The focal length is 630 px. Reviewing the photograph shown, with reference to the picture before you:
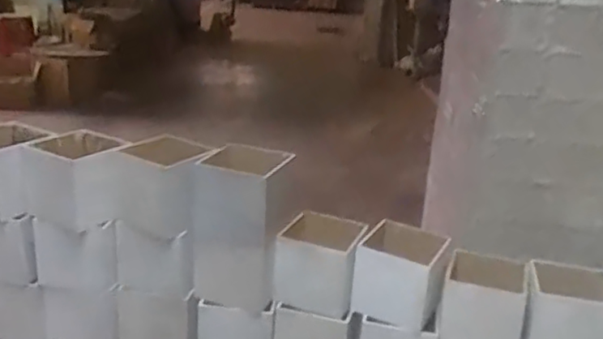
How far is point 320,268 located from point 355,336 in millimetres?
118

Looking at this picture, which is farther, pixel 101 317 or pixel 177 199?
pixel 101 317

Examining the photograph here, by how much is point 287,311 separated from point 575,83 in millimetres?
1033

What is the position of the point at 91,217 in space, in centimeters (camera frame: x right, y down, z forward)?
(-30.2, 6.9, 90.5)

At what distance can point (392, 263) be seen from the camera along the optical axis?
89.2cm

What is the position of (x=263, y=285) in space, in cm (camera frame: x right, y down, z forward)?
(-5.5, 16.9, 92.2)

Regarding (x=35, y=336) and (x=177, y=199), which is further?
(x=35, y=336)

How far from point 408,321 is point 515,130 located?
87.6 centimetres

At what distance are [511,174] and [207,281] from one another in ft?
3.241

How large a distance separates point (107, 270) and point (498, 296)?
0.575 metres

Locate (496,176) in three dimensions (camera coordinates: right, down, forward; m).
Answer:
(0.520, 0.018, 1.680)

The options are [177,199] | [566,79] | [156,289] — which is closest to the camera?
[177,199]

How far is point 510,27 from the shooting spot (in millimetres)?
1534

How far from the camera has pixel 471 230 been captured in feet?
5.815

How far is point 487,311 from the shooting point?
0.906m

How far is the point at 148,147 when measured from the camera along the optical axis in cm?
95.4

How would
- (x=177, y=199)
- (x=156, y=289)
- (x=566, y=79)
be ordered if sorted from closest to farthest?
(x=177, y=199) → (x=156, y=289) → (x=566, y=79)

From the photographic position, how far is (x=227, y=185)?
839 mm

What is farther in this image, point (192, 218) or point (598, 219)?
point (598, 219)

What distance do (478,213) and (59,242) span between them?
3.918 ft

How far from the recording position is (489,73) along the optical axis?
1.646 m

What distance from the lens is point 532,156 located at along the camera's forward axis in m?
1.602

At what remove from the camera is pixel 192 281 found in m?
0.939
